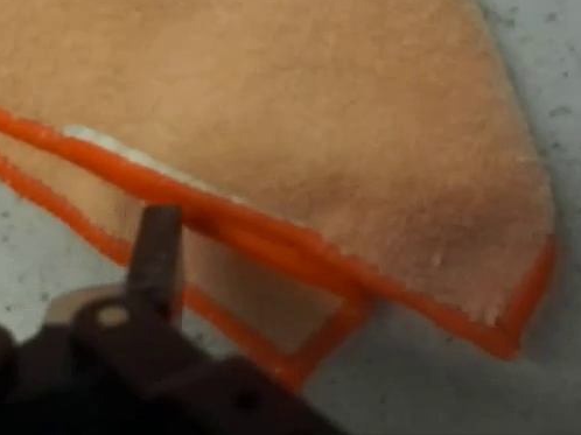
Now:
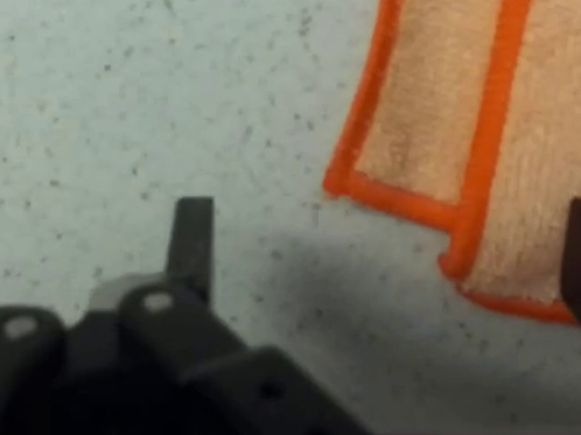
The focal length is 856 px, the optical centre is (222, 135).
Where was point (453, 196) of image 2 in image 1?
out of view
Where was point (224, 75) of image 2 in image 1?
out of view
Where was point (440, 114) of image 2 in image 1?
out of view
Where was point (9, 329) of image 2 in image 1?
on the gripper
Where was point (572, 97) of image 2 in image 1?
out of view
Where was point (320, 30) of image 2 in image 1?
out of view
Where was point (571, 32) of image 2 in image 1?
out of view
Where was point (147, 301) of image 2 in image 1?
on the gripper
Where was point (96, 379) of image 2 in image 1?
on the gripper
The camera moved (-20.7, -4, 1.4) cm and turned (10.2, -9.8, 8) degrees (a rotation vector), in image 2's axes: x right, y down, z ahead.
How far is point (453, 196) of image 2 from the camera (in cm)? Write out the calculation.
Same point in image 1: out of view, so can't triangulate
Depth ≈ 18.8 cm
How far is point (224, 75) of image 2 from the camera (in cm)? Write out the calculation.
Same point in image 1: out of view, so can't triangulate
Depth ≈ 19.5 cm
